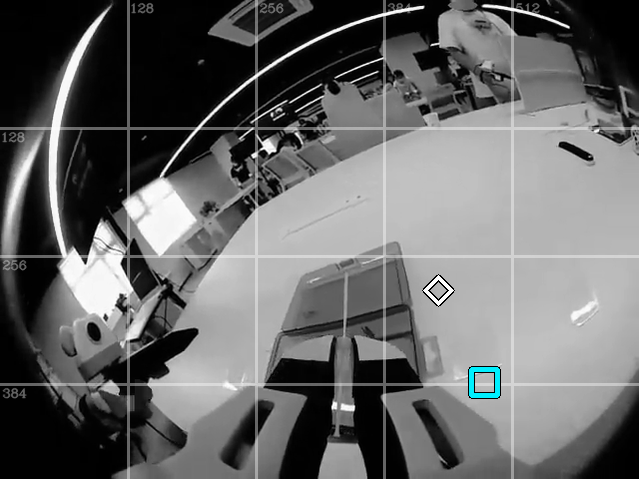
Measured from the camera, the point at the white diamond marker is 0.228 m away.
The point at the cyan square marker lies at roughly 0.120 m from the camera.
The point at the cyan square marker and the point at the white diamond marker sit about 0.127 m from each other.
